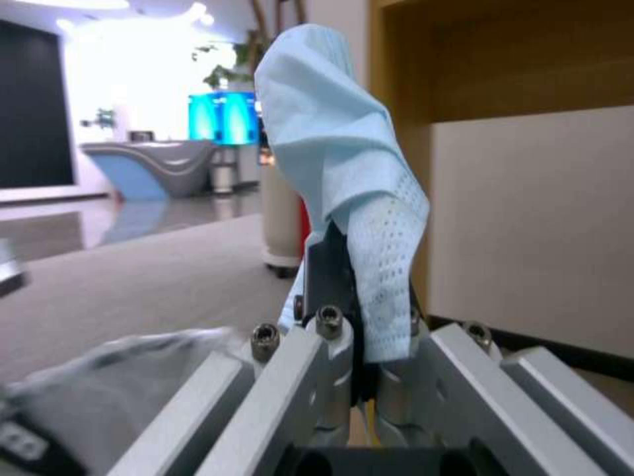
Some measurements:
[request] Point <483, 172>: more than 19 inches from the lens or not?
[reply] yes
[request] Point <168, 165>: more than 140 inches from the lens or not?
[reply] yes
[request] Point <121, 170>: more than 400 inches from the lens or not?
[reply] no
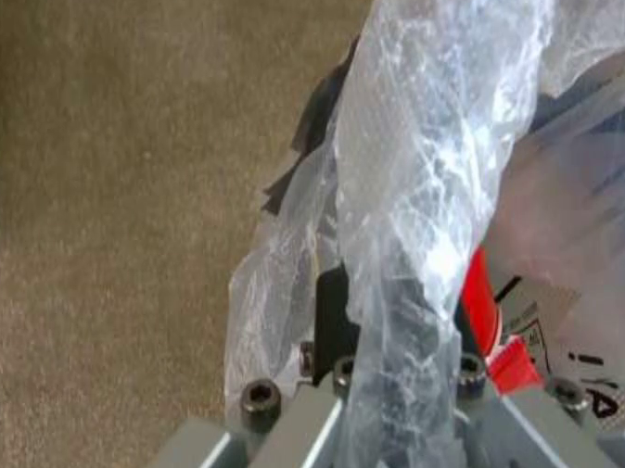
[request] Point <351, 172>: more than 2.8 inches from the lens or not?
[reply] yes
[request] Point <38, 214>: more than 40 inches from the lens or not?
[reply] no
[request] Point <115, 9>: more than 9 inches from the lens or not?
[reply] yes
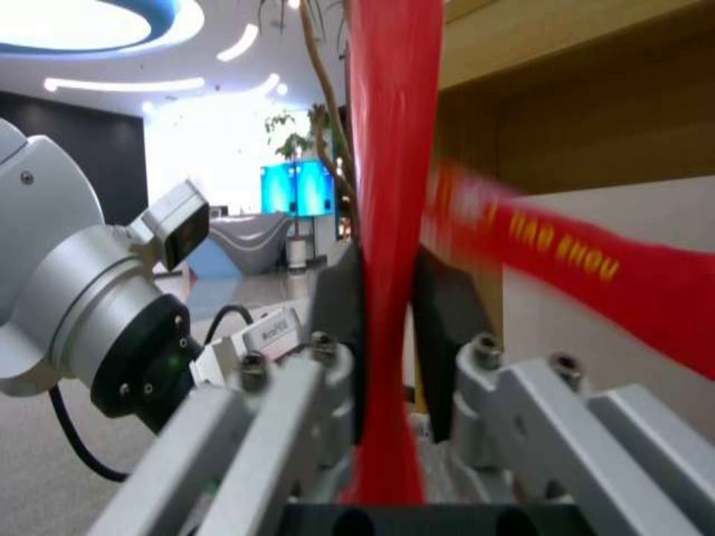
[request] Point <220, 225>: more than 420 inches from the lens or not?
[reply] no
[request] Point <673, 90>: more than 10 inches from the lens or not?
[reply] yes
[request] Point <143, 346>: more than 5 inches from the lens or not?
[reply] yes
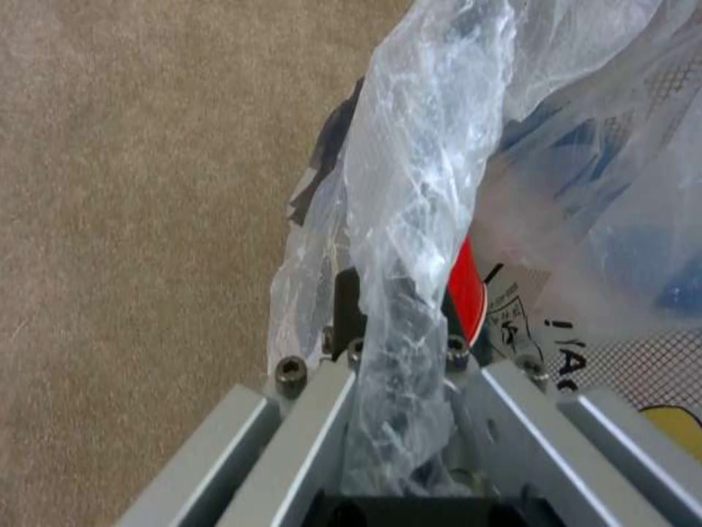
[request] Point <385, 459>: more than 2 inches from the lens or not?
[reply] yes
[request] Point <567, 345>: more than 4.1 inches from the lens or not?
[reply] yes
[request] Point <520, 452>: more than 4.2 inches from the lens or not?
[reply] no
